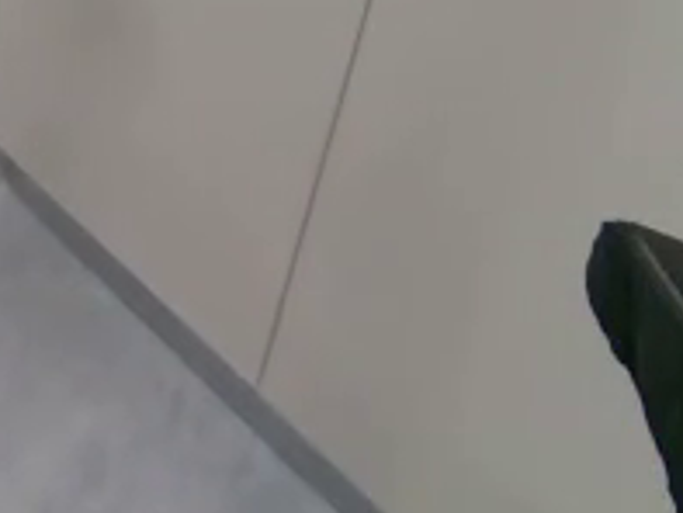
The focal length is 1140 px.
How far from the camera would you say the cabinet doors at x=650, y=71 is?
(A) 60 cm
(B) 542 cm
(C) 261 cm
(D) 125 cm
(A) 60 cm
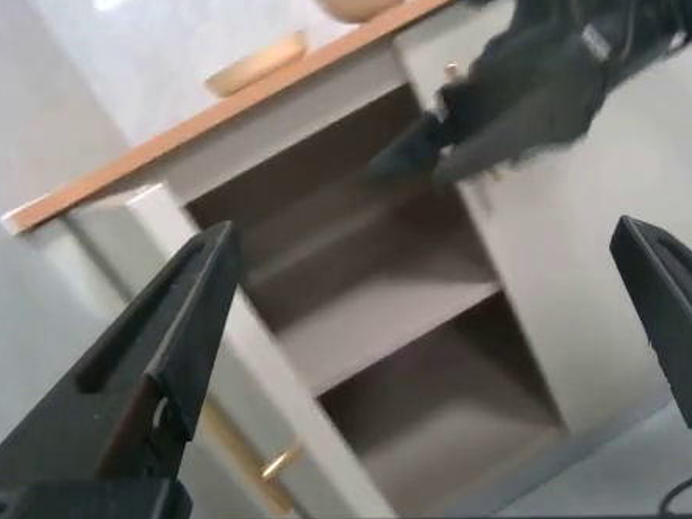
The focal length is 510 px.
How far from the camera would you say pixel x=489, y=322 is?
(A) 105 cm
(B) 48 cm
(A) 105 cm
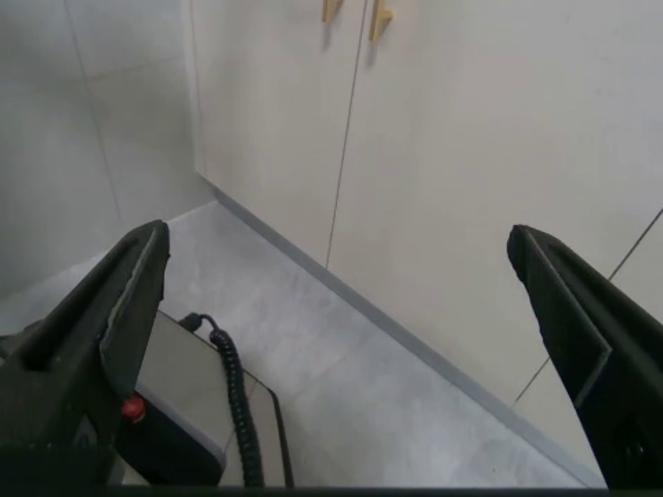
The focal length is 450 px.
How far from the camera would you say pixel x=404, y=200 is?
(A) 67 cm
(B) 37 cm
(A) 67 cm
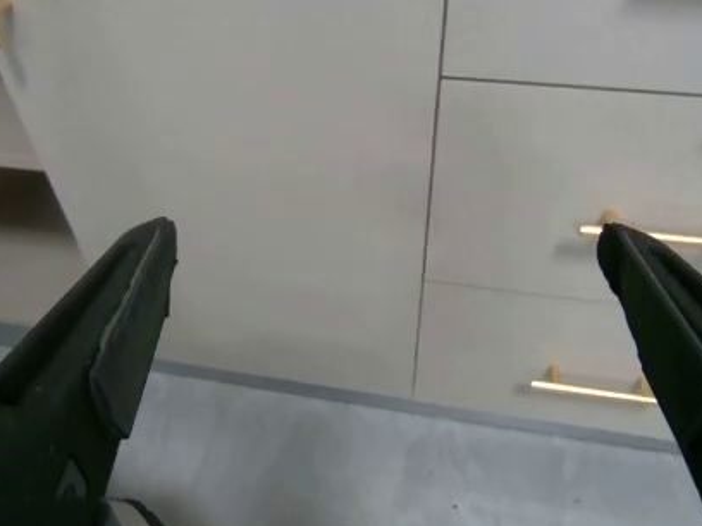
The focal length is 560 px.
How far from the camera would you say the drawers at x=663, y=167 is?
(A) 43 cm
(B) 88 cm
(A) 43 cm
